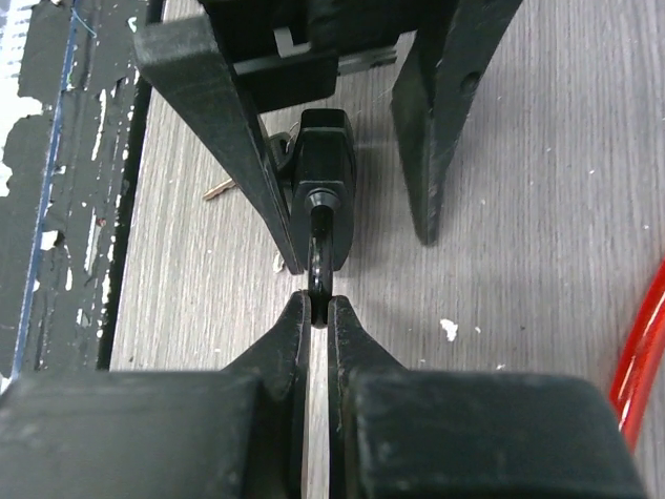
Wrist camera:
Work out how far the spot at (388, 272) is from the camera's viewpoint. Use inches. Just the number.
8.1
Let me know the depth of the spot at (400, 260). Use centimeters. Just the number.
20.6
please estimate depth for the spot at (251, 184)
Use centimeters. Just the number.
15.2
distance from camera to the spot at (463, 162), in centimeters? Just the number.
20.6
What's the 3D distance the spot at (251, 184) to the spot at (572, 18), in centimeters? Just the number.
18.1
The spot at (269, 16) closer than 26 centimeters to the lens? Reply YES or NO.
YES
